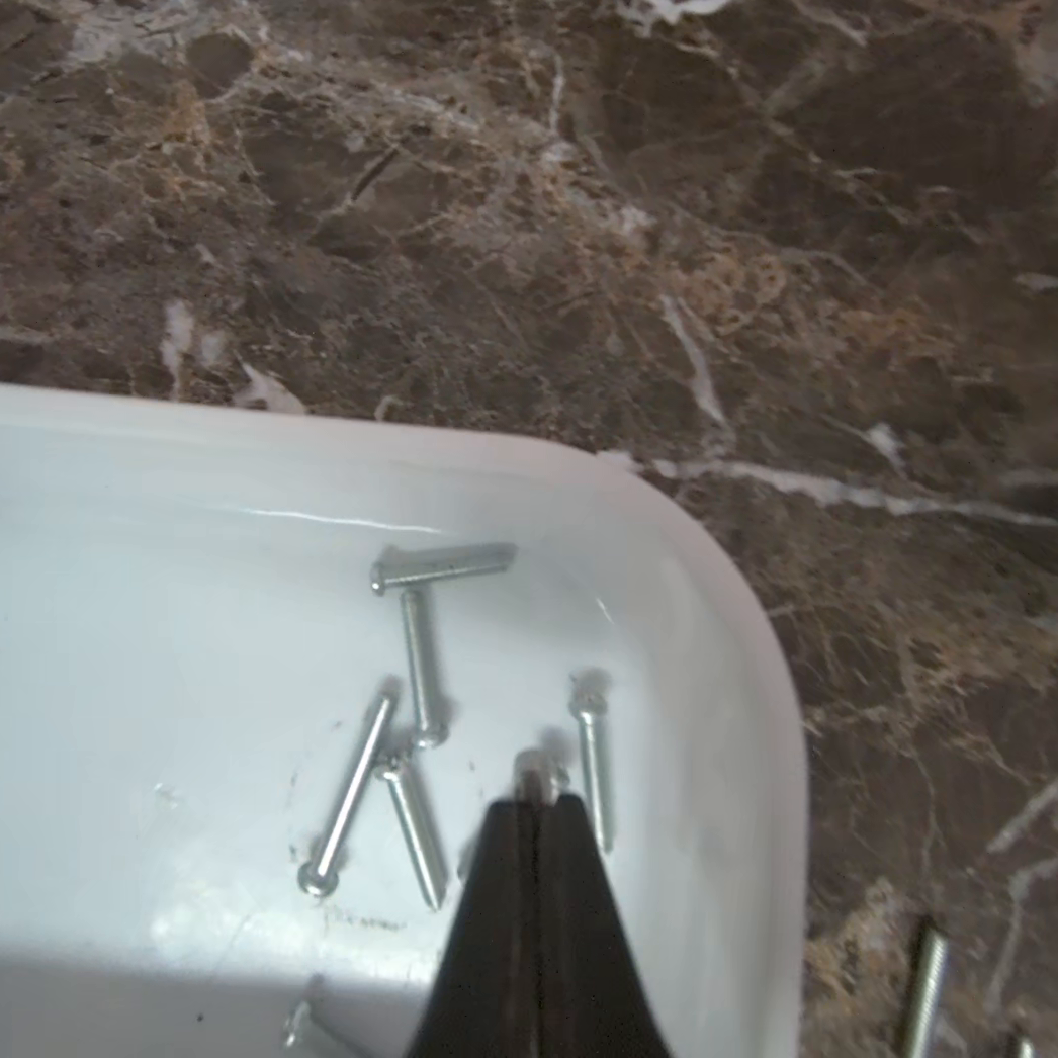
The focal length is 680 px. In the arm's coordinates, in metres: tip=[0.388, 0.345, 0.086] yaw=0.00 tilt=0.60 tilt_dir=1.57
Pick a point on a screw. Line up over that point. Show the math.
Screw: pixel (318, 874)
Going straight down, the gripper lands at: (525, 719)
Gap right in the picture ≈ -0.049 m
Gap up in the picture ≈ -0.032 m
Picture right, in the arm's axes = (cos(yaw), sin(yaw)) = (cos(0.00), sin(0.00)) = (1.000, 0.000)
Picture up, in the arm's axes = (-sin(yaw), cos(yaw)) = (0.000, 1.000)
Move = gap right * picture right + gap up * picture up = -0.049 * (1.000, 0.000) + (-0.032) * (0.000, 1.000) = (-0.049, -0.032) m
Goal = tip + move = (0.388, 0.345) + (-0.049, -0.032) = (0.339, 0.313) m
Distance to move = sqrt((-0.049)^2 + (-0.032)^2) = 0.059 m
Lined up before moving (within 0.02 m)? 0.059 >= 0.02, so no
